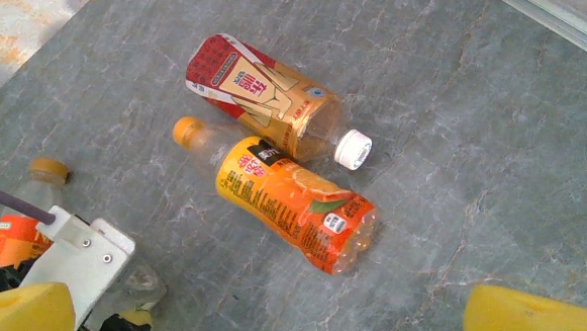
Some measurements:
Input: Turn the image a quarter turn anticlockwise: which of the red-labelled bottle at pixel (259, 101) or the smaller orange-labelled bottle at pixel (19, 223) is then nearer the right-hand edge?
Output: the smaller orange-labelled bottle
Input: After rotating the frame by 180°, which direction from the red-labelled bottle at pixel (259, 101), left or right, would you look to find the smaller orange-labelled bottle at pixel (19, 223)?
Output: right
Input: In image pixel coordinates, with x growing rightward, does the red-labelled bottle at pixel (259, 101) have a smaller x value than the smaller orange-labelled bottle at pixel (19, 223)?
Output: no
Input: If the photo were rotated 90 degrees clockwise, which would be further left: the smaller orange-labelled bottle at pixel (19, 223) or the red-labelled bottle at pixel (259, 101)?
Output: the smaller orange-labelled bottle
